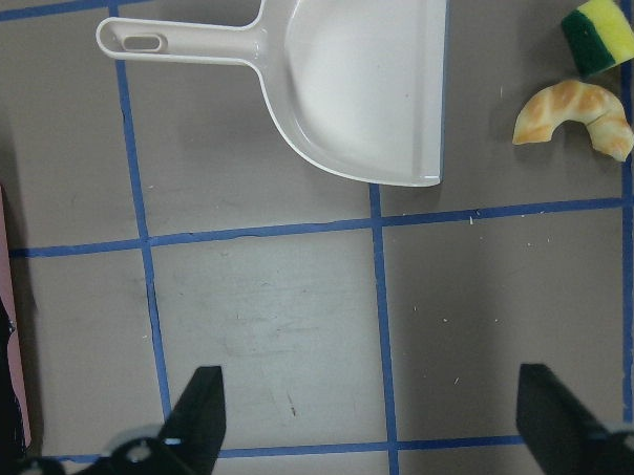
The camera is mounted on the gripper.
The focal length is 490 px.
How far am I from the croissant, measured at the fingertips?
0.376 meters in a straight line.
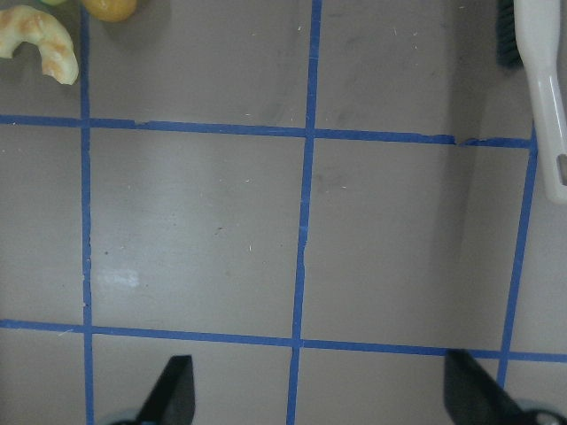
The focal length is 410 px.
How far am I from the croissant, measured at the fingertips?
0.448 meters in a straight line.
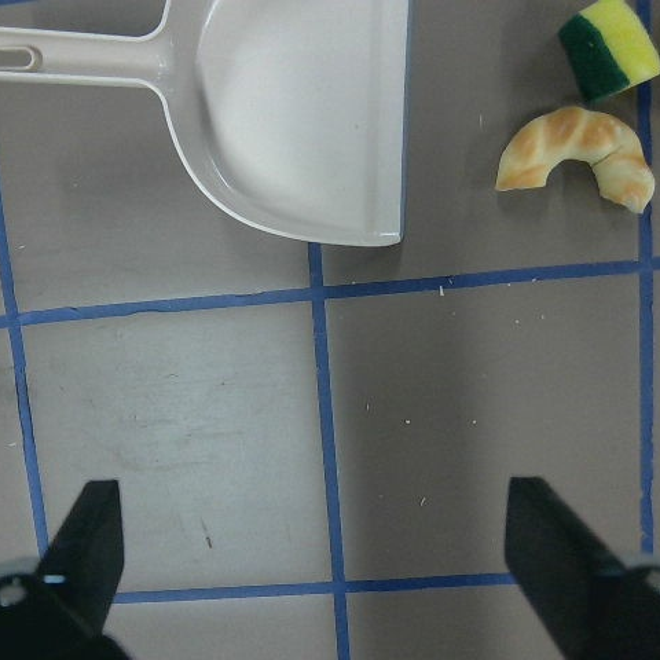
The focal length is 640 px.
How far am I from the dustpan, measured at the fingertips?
0.370 meters in a straight line.
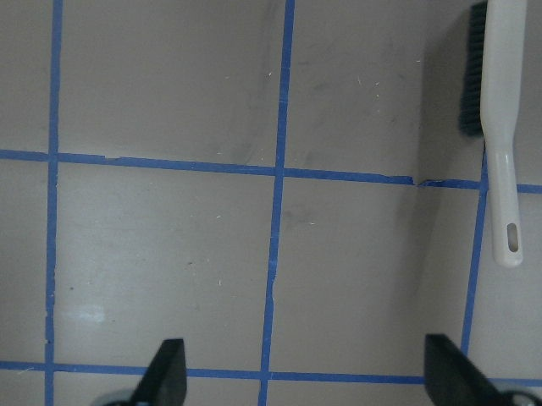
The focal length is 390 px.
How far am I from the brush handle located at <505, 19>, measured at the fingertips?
0.396 meters in a straight line.
